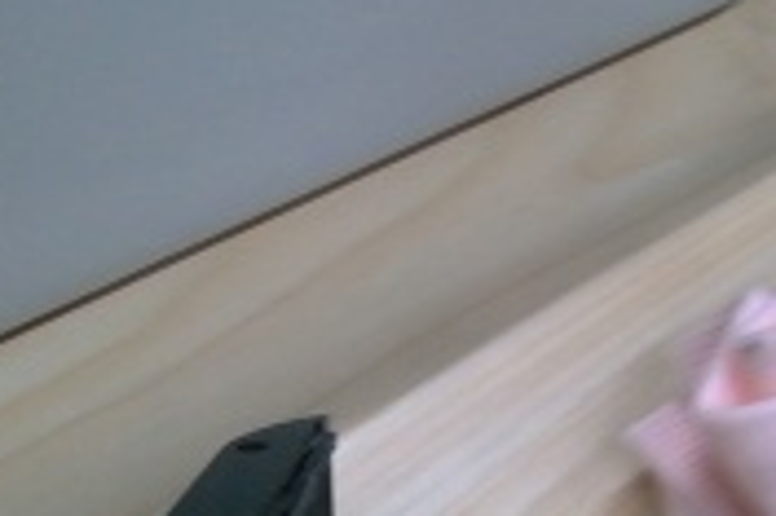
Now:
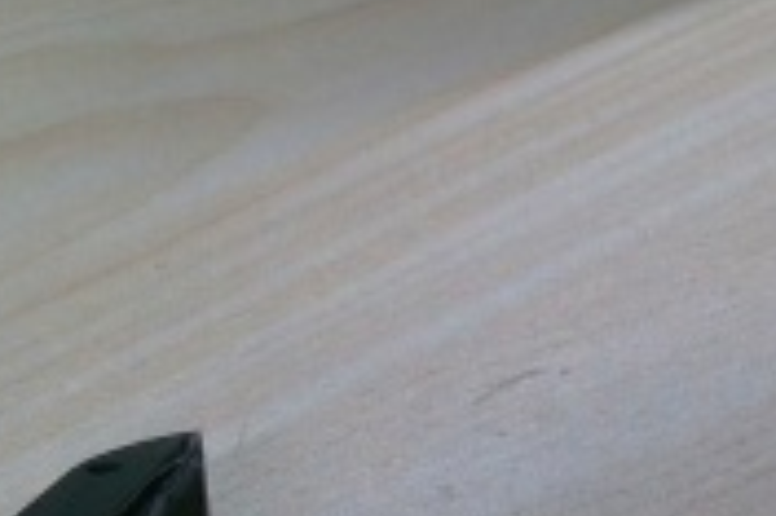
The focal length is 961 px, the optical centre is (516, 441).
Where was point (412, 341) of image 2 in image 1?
out of view
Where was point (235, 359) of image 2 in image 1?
out of view
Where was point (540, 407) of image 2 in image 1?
out of view
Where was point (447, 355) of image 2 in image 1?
out of view
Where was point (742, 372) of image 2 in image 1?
out of view
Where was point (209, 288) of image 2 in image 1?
out of view
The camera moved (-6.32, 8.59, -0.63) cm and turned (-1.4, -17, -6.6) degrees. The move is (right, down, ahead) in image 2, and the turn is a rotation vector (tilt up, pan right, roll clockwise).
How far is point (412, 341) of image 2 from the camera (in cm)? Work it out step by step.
Same point in image 1: out of view, so can't triangulate
Depth by eye ≈ 12.0 cm
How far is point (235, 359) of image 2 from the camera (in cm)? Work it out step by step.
Same point in image 1: out of view, so can't triangulate
Depth by eye ≈ 11.9 cm
